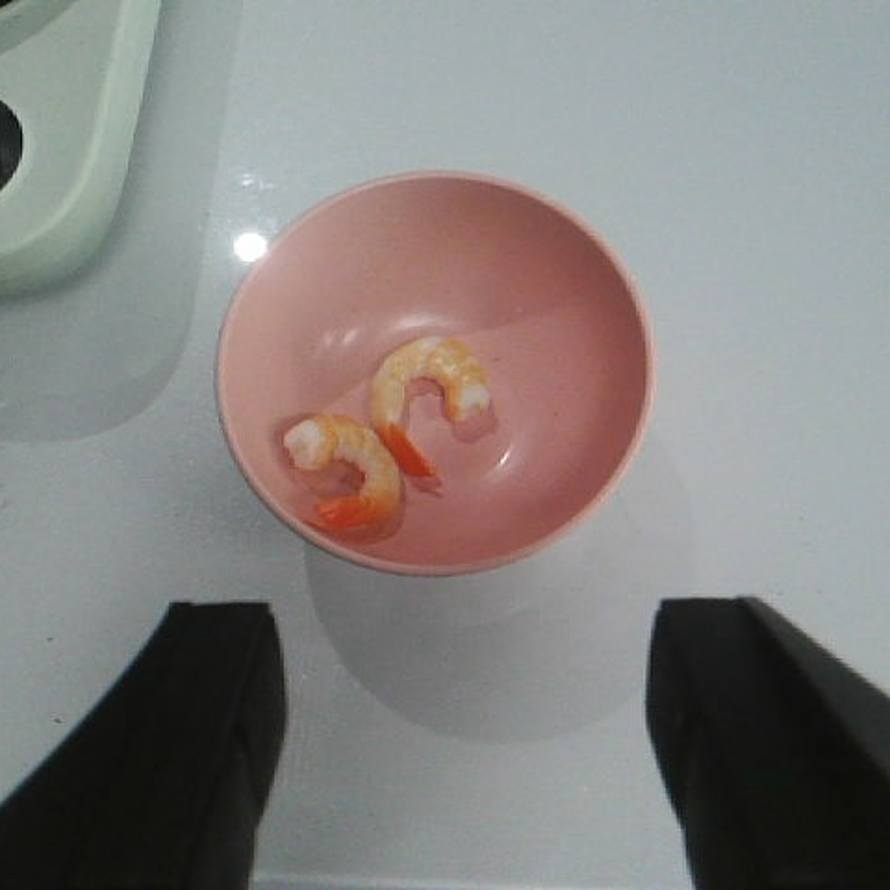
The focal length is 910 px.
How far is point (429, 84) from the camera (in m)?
0.395
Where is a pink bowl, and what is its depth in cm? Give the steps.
Location: (470, 258)
Opposite edges: (287, 522), (583, 225)
Size in pixels = sqrt((583 - 287)**2 + (522 - 225)**2) = 419 px
Actual size ~ 13.6 cm
Distance = focal length * actual size / size in pixels = 910 * 13.6 / 419 = 29.5 cm
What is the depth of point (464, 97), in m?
0.393
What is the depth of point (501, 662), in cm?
31.2
